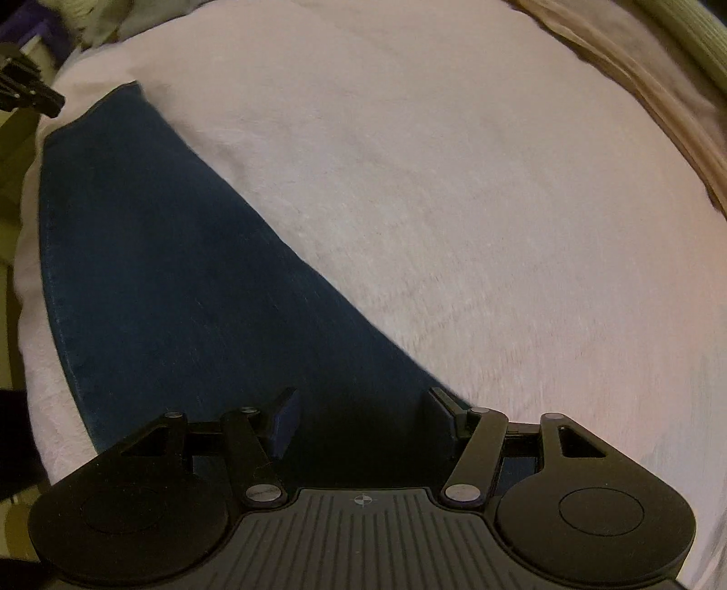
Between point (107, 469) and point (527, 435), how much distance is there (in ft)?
0.351

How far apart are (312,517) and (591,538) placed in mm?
51

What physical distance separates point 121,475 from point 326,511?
0.046 meters

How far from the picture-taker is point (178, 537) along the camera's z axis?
0.042 metres

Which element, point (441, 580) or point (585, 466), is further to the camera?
point (585, 466)

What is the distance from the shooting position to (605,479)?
0.052 meters

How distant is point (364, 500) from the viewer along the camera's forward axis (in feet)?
0.189

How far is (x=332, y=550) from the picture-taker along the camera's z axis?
4.4 centimetres

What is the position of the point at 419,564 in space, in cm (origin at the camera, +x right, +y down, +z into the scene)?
(0.8, 3.8, 4.1)

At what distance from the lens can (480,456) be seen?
0.070 metres

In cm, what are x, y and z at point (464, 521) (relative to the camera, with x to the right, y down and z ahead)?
(1.7, 3.6, 5.0)

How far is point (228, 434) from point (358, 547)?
0.047 meters

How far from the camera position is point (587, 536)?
4.0 cm

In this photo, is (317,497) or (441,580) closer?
(441,580)

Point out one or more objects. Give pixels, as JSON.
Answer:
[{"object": "jeans", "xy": [173, 282]}]

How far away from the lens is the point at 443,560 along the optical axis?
41 mm

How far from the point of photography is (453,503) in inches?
2.18
